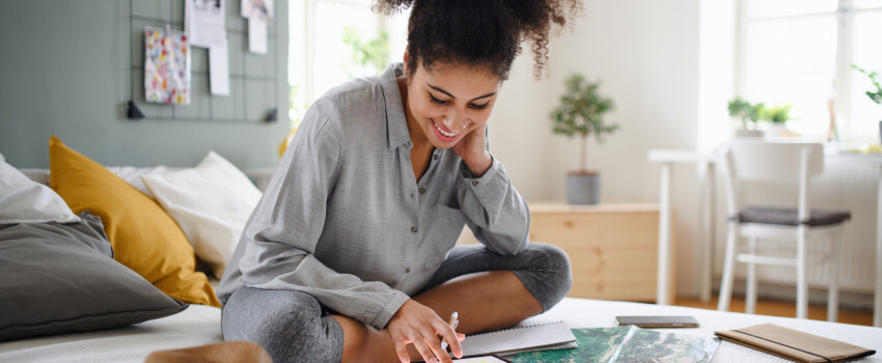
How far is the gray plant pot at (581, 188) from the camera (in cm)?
319.7
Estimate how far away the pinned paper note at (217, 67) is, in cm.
212.7
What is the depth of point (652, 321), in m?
1.324
